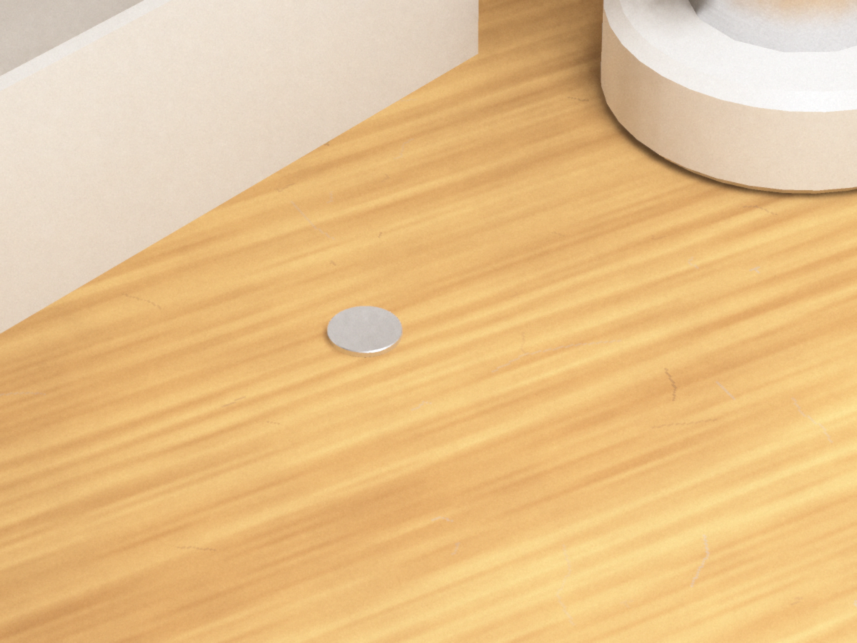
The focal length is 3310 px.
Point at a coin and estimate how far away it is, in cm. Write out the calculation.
Pixel: (364, 331)
Edges: (327, 331), (402, 331)
Apparent span = 402 - 327 = 75 px
Real span: about 2.0 cm
Distance = focal length * real span / apparent span = 3310 * 2.0 / 75 = 88.3 cm
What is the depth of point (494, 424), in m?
0.864
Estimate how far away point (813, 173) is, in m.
0.936
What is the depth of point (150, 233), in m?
0.924
